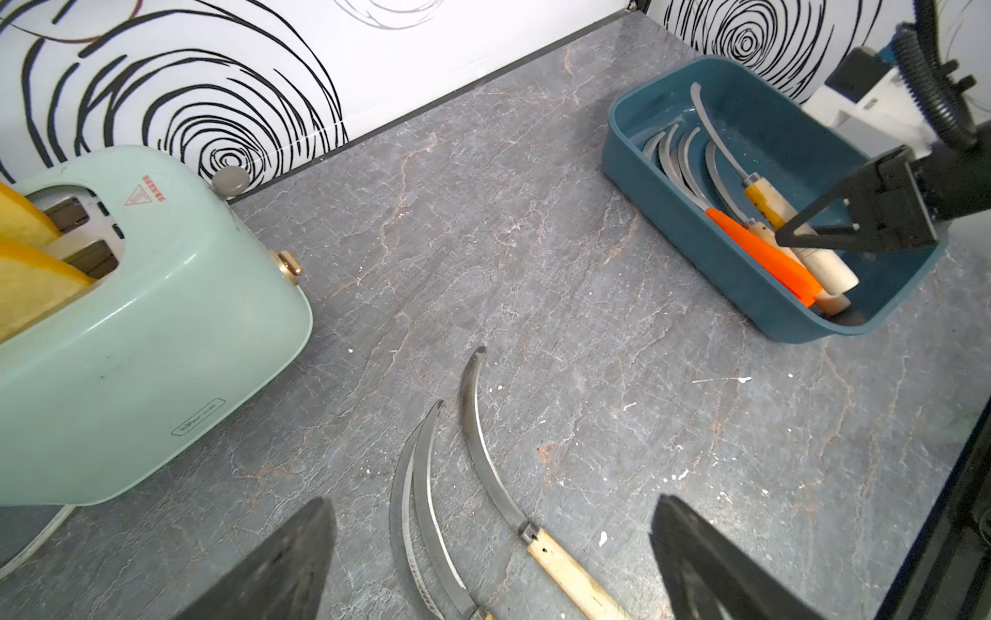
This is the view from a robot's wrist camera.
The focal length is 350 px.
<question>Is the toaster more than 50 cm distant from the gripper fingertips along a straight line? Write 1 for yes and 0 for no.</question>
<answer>0</answer>
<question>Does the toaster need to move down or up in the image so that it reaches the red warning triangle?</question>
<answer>up</answer>
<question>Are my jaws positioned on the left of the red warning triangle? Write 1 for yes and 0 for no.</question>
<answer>0</answer>
